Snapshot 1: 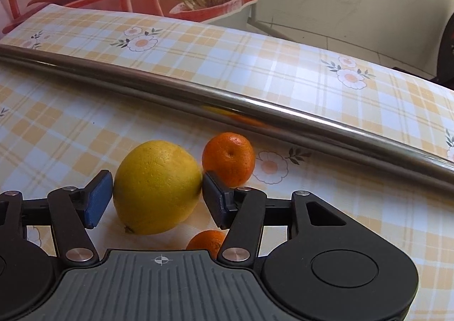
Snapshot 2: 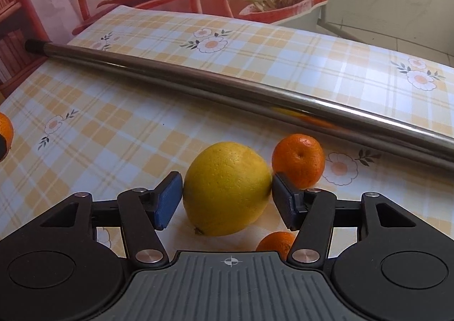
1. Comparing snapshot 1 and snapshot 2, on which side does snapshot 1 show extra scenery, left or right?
right
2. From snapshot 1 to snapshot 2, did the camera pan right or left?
left
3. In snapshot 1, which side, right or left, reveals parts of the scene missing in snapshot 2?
right
